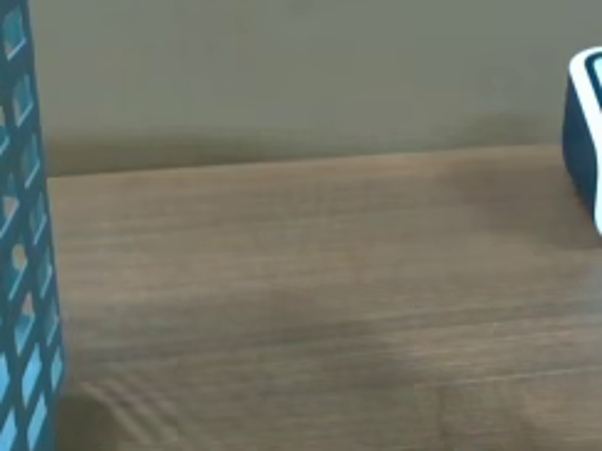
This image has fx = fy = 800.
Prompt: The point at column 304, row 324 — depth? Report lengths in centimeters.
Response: ~43.5 cm

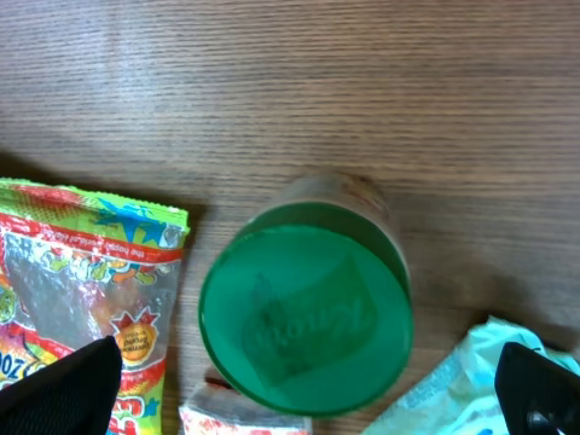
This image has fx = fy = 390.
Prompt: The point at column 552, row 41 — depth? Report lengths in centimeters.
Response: ~15.4 cm

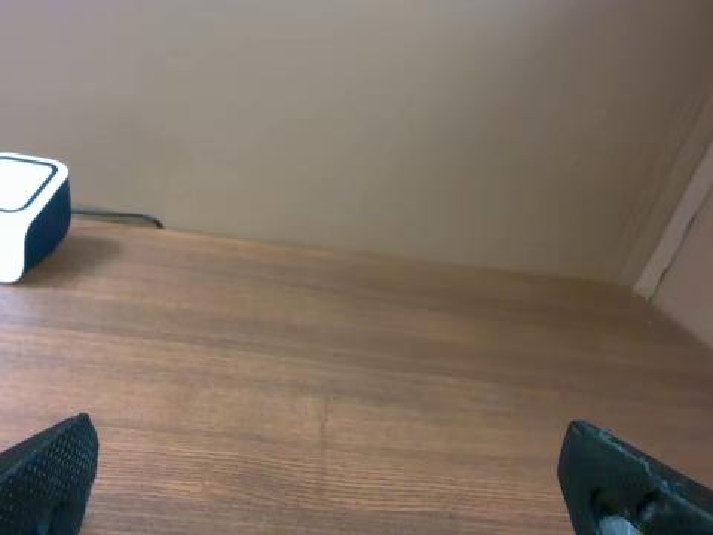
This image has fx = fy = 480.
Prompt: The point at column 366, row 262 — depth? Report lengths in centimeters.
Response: ~63.3 cm

